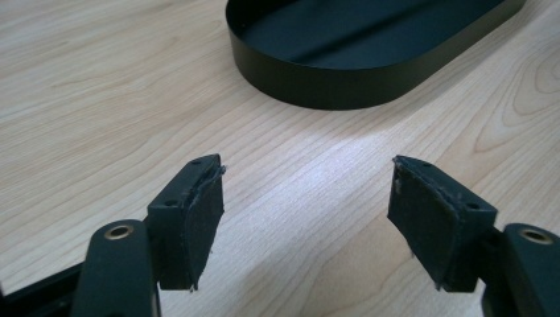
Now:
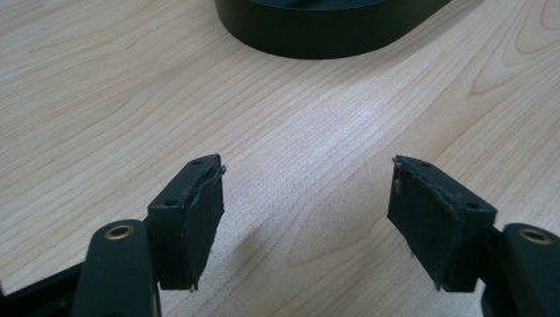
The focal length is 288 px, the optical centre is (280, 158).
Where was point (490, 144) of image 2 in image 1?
[494, 203]
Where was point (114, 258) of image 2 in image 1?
on the gripper
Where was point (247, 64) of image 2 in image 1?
[262, 110]
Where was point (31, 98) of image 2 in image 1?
[50, 134]
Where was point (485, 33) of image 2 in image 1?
[485, 93]
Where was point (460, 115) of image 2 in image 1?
[465, 172]
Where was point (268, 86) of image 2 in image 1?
[282, 134]
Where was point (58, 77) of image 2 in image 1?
[78, 113]
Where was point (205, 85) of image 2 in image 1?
[221, 129]
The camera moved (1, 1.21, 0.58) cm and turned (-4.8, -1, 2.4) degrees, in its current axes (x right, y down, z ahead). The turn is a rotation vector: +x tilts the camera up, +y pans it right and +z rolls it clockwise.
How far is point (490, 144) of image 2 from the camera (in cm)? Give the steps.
Same point in image 1: (494, 203)
Lens distortion: small
With the camera's turn undone = (494, 203) rotated by (4.8, 1, -2.4) degrees = (501, 170)
Disparity in y = 170 - 144 = 26 px
Pixels from centre = 170 - 158 = 12 px
Depth = (focal length · move down - pixels from centre · move ahead) / disparity = (288 · 1.21 - 12 · 0.58) / 26 = (348.48 - 6.96) / 26 = 341.52 / 26 = 13.1 cm
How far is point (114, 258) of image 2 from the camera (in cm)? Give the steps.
Same point in image 1: it moves with the camera, so can't triangulate
Depth by eye ≈ 5.8 cm
